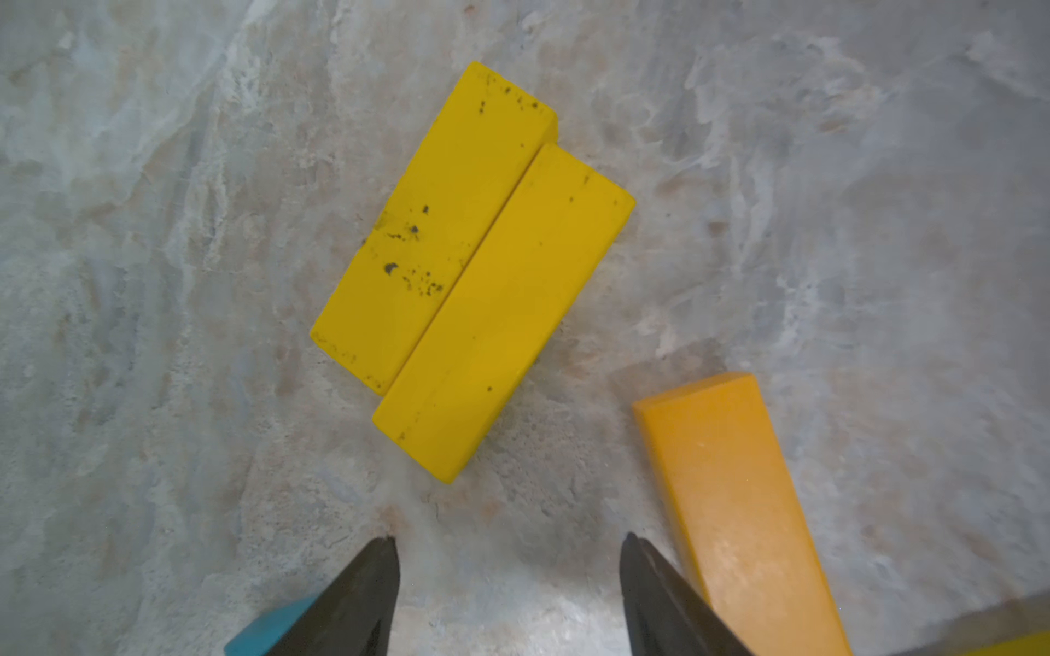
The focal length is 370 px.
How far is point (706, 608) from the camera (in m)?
0.066
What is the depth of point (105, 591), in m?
0.127
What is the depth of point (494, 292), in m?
0.096
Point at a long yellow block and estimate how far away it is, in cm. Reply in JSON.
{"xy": [749, 554], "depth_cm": 9.0}
